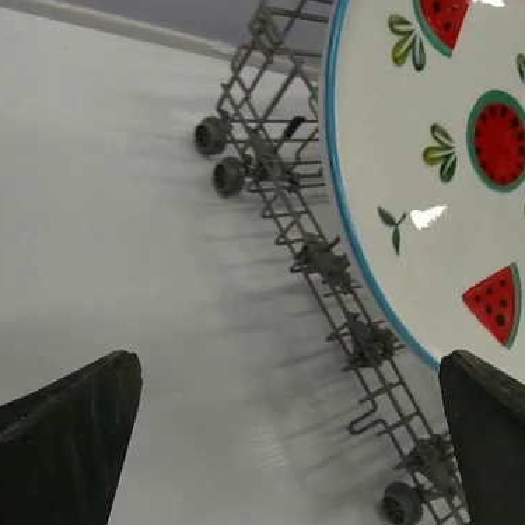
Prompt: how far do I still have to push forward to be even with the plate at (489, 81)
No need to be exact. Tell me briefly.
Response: Roughly 5 in ahead of the tips.

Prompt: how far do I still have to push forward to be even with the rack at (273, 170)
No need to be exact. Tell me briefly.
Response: Roughly 12 in ahead of the tips.

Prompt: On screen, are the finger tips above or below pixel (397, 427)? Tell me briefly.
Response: In the photo, the finger tips are above pixel (397, 427).

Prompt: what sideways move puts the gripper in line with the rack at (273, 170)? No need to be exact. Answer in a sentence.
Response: I'd say 1 in left.

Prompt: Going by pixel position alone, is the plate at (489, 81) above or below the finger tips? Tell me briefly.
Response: In the 2D image, the plate at (489, 81) is above the finger tips.

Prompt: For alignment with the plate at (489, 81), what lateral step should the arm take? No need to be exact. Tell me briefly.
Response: Roughly 3 in right for the plate at (489, 81).

